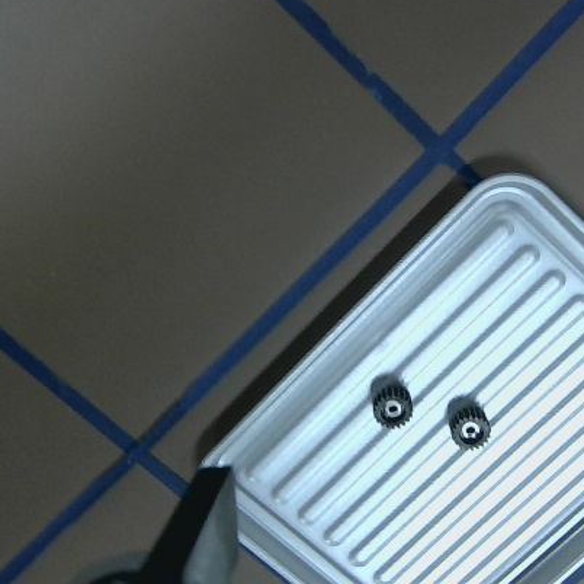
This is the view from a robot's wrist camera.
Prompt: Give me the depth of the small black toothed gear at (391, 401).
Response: About 36.1 cm.

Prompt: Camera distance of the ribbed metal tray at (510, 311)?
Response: 36.3 cm, roughly.

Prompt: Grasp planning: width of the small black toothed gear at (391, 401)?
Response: 2.2 cm

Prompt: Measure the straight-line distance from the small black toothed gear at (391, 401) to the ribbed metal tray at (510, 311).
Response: Approximately 8.0 cm.

